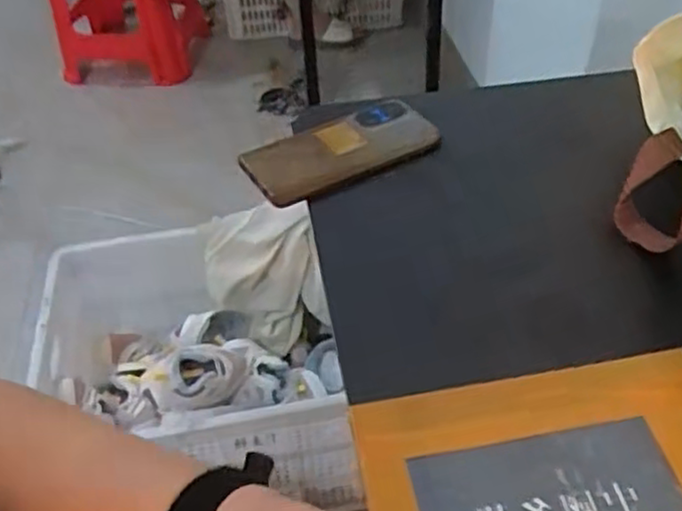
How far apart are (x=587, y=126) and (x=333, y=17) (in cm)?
166.6

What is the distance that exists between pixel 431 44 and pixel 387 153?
163.6 centimetres

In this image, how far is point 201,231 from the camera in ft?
3.965

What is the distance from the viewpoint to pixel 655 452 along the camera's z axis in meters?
0.396

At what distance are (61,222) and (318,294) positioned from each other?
2.548 feet

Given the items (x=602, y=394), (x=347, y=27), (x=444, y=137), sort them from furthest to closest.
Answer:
(x=347, y=27) > (x=444, y=137) > (x=602, y=394)

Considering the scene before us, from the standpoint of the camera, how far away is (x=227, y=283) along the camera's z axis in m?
1.213

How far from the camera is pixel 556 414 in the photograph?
0.418 metres

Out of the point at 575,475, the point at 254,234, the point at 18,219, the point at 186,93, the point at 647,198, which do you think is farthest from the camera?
the point at 186,93

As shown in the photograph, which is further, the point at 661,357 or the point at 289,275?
the point at 289,275

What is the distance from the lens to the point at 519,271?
1.638ft

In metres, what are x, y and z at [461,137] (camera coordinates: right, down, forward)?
(0.108, -0.107, 0.632)

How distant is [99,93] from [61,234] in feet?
1.851

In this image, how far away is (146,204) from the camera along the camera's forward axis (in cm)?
176.1

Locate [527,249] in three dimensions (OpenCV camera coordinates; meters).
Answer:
(0.138, -0.004, 0.520)

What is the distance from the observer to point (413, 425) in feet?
1.374

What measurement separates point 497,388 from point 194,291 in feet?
2.888

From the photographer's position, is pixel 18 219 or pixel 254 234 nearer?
pixel 254 234

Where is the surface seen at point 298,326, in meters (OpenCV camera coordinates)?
(-0.074, 0.125, 1.269)

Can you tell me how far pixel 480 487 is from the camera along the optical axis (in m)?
0.385

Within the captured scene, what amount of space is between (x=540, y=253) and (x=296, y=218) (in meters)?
0.684

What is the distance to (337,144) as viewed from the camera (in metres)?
0.615

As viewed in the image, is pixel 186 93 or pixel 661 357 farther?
pixel 186 93
